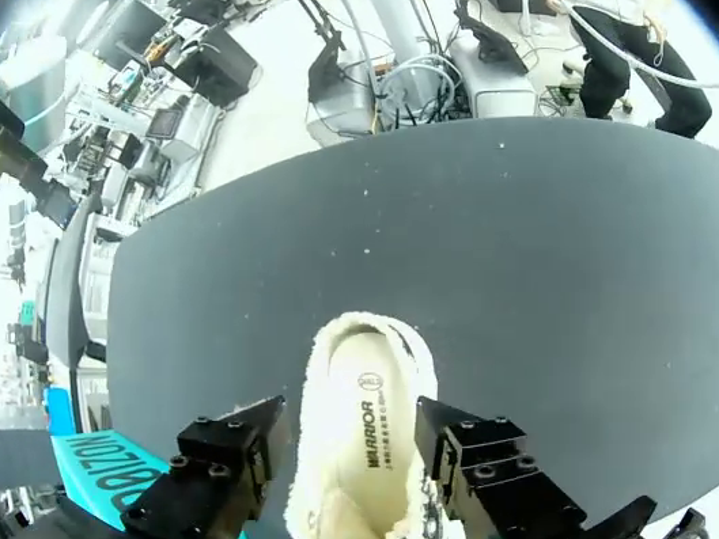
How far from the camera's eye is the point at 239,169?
1442mm

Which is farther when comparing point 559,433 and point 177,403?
point 177,403

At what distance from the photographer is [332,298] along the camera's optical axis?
228 millimetres

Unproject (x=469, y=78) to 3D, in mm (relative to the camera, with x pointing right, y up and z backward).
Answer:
(363, 645, -746)

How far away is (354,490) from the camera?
15.7 centimetres

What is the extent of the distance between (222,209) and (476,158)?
27.5cm

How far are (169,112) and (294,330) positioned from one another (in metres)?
1.915

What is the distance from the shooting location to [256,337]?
248mm

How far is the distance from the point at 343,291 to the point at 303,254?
52mm

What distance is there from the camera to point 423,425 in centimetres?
9.5

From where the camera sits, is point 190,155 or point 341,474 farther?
point 190,155

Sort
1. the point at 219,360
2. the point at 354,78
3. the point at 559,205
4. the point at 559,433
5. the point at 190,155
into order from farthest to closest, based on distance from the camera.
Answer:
the point at 190,155
the point at 354,78
the point at 219,360
the point at 559,205
the point at 559,433

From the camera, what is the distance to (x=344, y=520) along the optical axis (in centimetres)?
12.5

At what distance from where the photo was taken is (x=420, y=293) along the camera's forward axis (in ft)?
0.668

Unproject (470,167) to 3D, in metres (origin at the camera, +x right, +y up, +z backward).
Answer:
(0.090, 0.084, -0.210)

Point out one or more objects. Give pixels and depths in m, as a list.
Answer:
- insole [364, 426]: 0.169 m

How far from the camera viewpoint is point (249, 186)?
29.9 cm

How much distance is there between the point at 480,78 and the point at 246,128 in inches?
53.63
